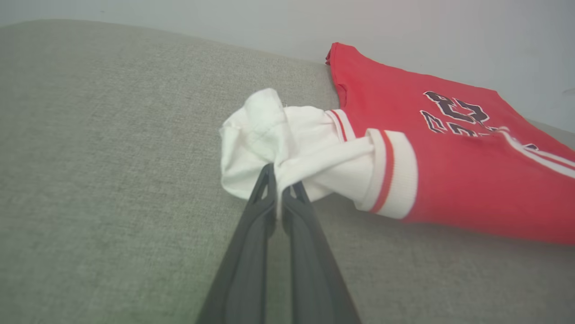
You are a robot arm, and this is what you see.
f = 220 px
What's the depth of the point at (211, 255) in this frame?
11.0 cm.
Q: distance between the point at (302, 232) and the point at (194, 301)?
7.0 cm.
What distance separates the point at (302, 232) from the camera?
6.7 cm.
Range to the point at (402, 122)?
21.4 cm.
